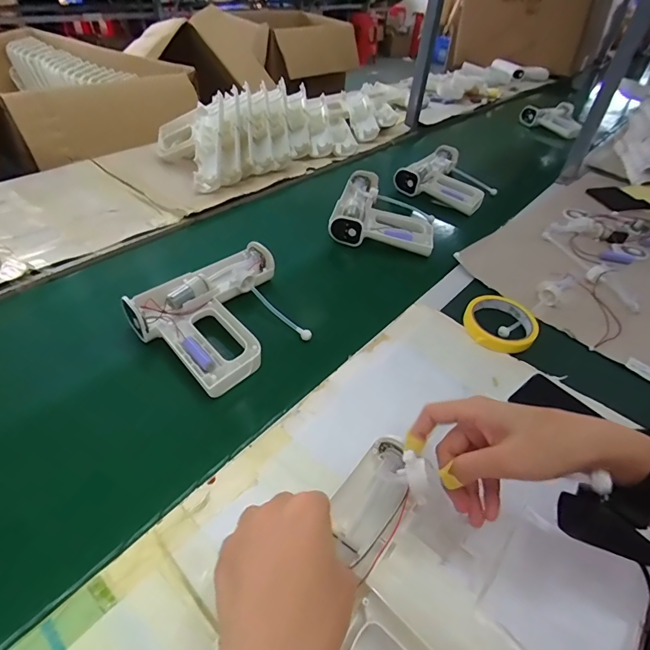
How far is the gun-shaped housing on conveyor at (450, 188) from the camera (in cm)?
91.1
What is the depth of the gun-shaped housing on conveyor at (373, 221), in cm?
77.2
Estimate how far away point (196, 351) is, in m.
0.525
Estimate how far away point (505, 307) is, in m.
0.541
